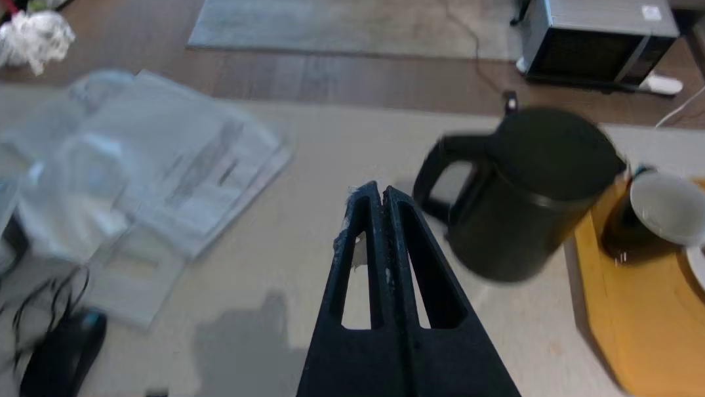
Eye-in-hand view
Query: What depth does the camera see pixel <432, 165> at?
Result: 44.8 centimeters
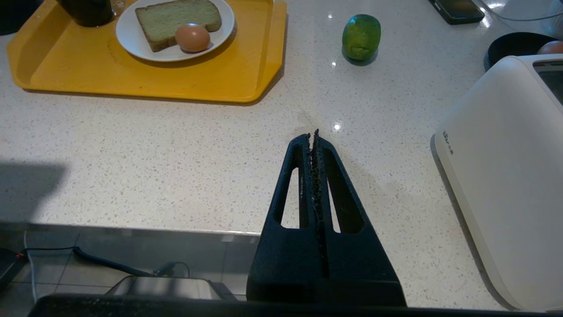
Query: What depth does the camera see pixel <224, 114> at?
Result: 42.3 centimeters
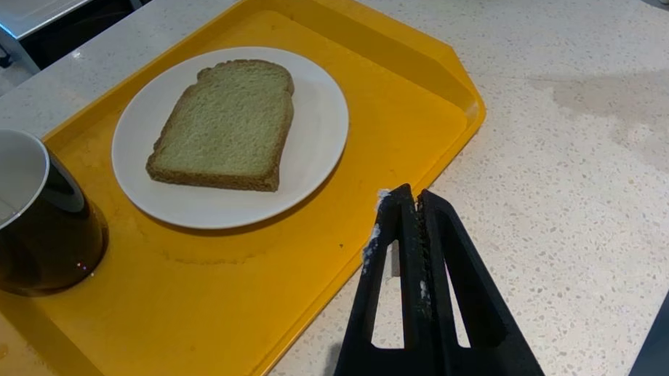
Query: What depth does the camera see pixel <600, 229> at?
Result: 35.9 centimeters
